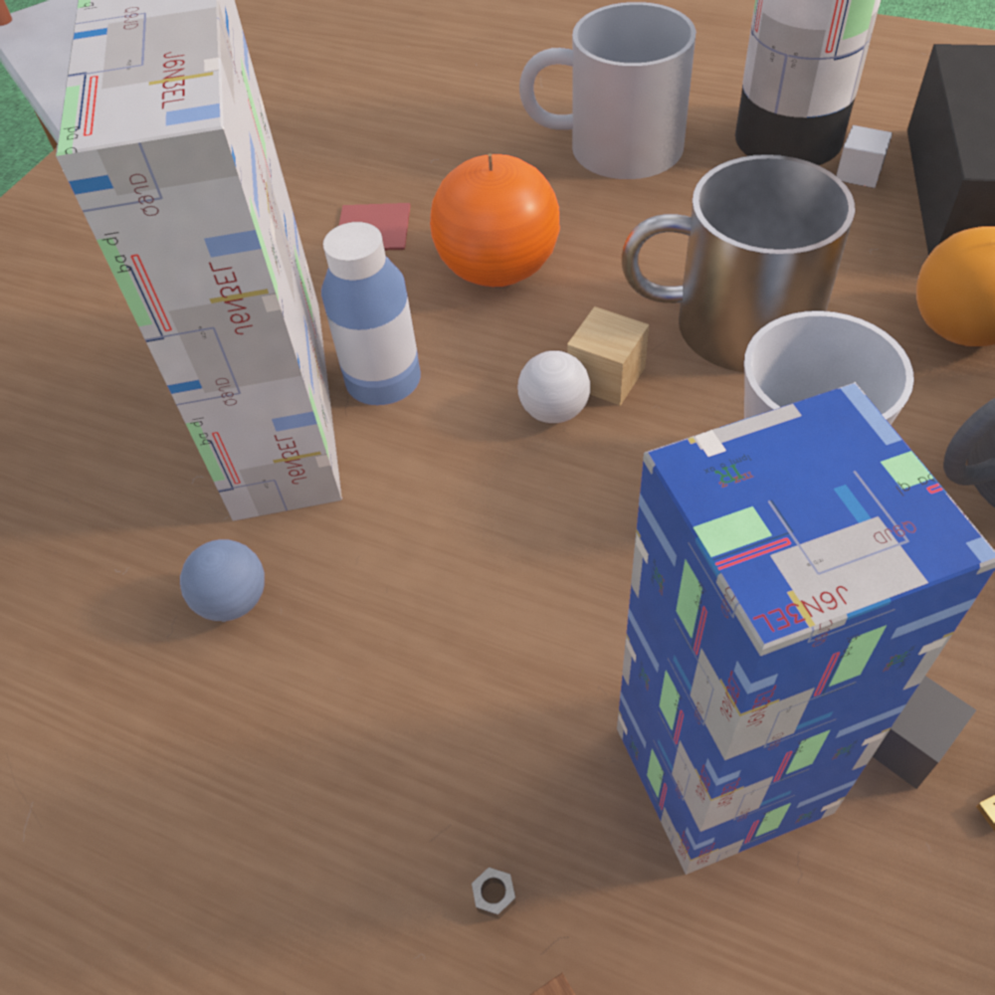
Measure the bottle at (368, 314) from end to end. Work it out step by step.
Actual span ~ 10.5 cm
Edges: (346, 224), (391, 402)
Span in pixels = sqrt((391 - 346)**2 + (402 - 224)**2) = 184 px
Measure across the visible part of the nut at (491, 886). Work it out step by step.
Actual span ~ 2.0 cm
Edges: (488, 868), (498, 918)
Span in pixels = sqrt((498 - 488)**2 + (918 - 868)**2) = 51 px
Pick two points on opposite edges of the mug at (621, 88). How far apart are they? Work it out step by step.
Actual span ~ 11.4 cm
Edges: (521, 78), (689, 96)
Span in pixels = sqrt((689 - 521)**2 + (96 - 78)**2) = 169 px
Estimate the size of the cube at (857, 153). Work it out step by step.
Actual span ~ 2.6 cm
Edges: (844, 150), (883, 161)
Span in pixels = sqrt((883 - 844)**2 + (161 - 150)**2) = 41 px
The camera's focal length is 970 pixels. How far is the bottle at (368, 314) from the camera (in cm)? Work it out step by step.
Distance from the camera = focal length * actual span / span in pixels = 970 * 10.5 / 184 = 55.4 cm
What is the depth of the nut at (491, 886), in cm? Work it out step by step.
Distance from the camera = focal length * actual span / span in pixels = 970 * 2.0 / 51 = 38.0 cm
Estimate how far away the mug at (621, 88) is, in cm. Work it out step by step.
Distance from the camera = focal length * actual span / span in pixels = 970 * 11.4 / 169 = 65.4 cm
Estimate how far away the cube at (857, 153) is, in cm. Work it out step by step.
Distance from the camera = focal length * actual span / span in pixels = 970 * 2.6 / 41 = 61.5 cm
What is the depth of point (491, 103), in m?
0.744
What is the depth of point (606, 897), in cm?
39.5
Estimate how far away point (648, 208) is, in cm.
65.8
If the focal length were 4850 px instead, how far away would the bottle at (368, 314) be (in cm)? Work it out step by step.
Distance from the camera = focal length * actual span / span in pixels = 4850 * 10.5 / 184 = 276.8 cm
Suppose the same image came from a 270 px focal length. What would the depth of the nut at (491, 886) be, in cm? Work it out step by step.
Distance from the camera = focal length * actual span / span in pixels = 270 * 2.0 / 51 = 10.6 cm
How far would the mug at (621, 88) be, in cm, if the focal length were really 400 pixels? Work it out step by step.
Distance from the camera = focal length * actual span / span in pixels = 400 * 11.4 / 169 = 27.0 cm
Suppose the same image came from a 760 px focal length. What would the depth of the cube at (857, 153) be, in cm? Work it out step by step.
Distance from the camera = focal length * actual span / span in pixels = 760 * 2.6 / 41 = 48.2 cm
